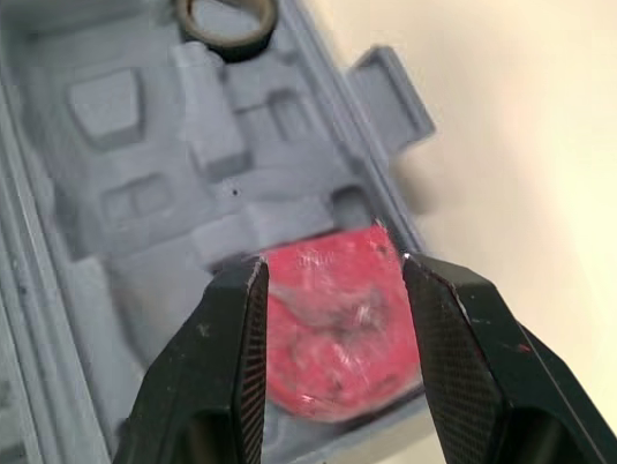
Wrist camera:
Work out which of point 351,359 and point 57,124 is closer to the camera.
point 351,359
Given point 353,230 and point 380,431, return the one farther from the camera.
point 353,230
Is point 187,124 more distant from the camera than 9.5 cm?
yes
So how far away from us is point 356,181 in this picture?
17.5 cm
